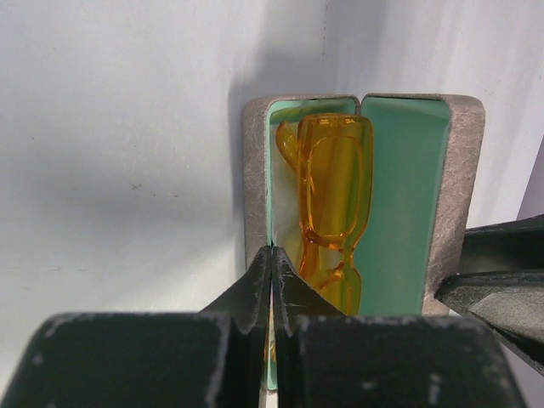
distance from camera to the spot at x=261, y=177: 0.136 m
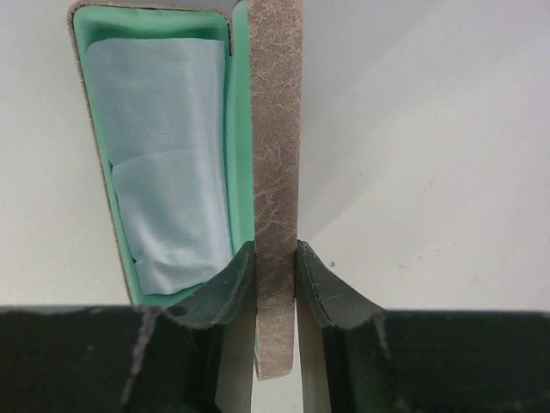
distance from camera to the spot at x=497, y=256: 0.280 m
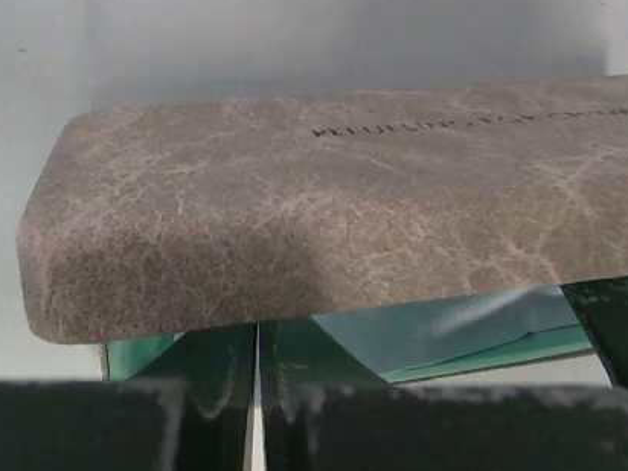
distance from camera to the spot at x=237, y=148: 0.101 m
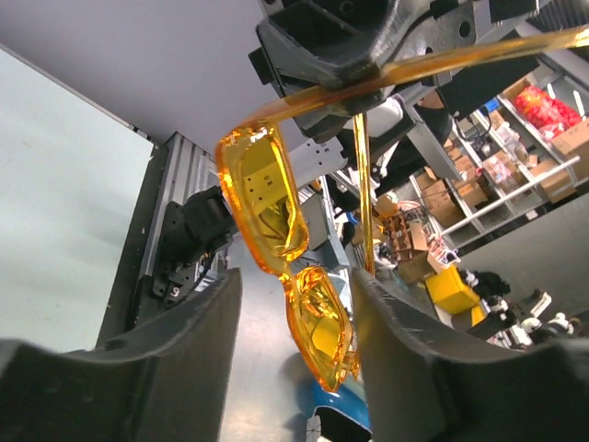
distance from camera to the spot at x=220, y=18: 0.632 m
